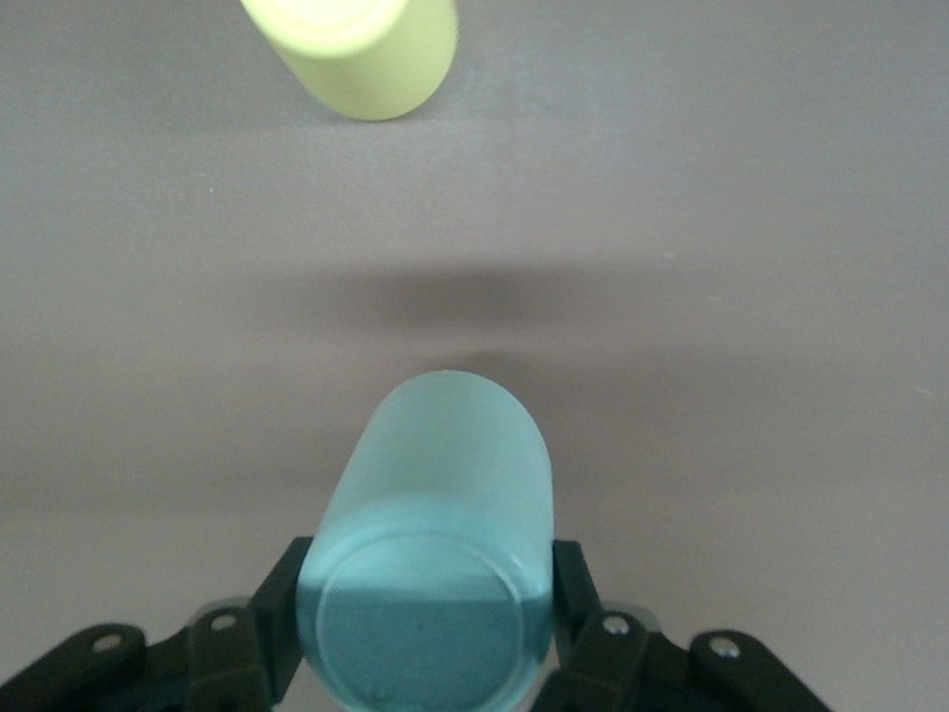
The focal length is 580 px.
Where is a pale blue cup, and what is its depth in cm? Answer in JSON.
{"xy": [426, 574], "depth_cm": 11.6}
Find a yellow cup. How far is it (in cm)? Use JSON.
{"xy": [371, 58], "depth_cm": 18.7}
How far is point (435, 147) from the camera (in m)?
0.261
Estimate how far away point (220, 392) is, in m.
0.292
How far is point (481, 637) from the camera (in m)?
0.117
